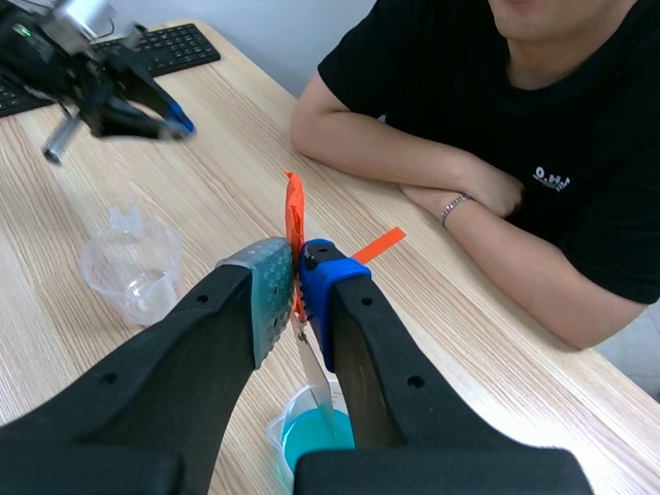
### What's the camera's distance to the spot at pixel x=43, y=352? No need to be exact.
41 centimetres.

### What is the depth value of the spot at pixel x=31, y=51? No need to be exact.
32 centimetres.

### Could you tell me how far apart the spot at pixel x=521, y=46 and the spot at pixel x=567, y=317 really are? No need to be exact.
31 centimetres.

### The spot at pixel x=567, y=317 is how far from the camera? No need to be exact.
47 centimetres.

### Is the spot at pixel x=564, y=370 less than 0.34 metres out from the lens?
No.

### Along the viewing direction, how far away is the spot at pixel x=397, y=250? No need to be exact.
55 centimetres.

